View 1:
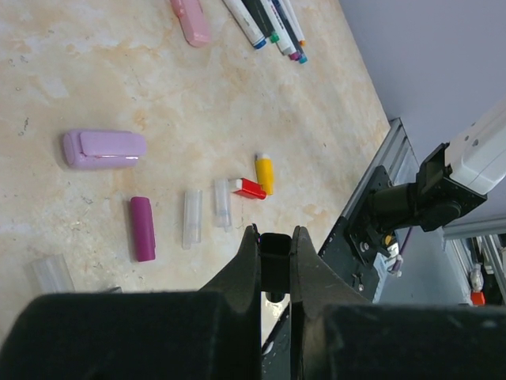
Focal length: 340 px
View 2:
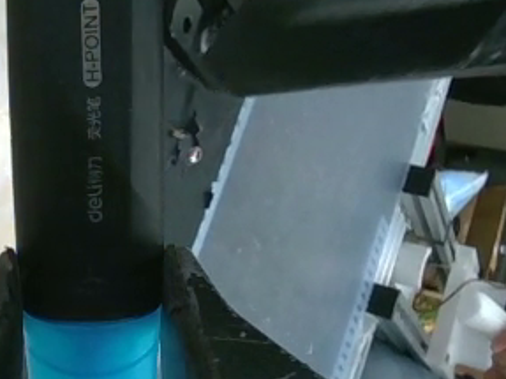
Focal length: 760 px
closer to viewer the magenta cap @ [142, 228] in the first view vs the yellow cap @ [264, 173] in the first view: the magenta cap
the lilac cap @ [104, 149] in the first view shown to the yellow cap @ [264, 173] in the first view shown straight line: 156 mm
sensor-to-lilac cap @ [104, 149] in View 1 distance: 212 mm
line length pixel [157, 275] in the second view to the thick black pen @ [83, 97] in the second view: 37 mm
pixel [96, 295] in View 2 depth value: 134 mm
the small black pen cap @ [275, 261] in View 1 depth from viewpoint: 121 mm
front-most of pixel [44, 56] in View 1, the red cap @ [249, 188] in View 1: pixel [44, 56] in View 1
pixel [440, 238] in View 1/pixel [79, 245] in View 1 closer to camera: pixel [79, 245] in View 1
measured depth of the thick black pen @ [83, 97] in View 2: 121 mm
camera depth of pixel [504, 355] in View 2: 891 mm
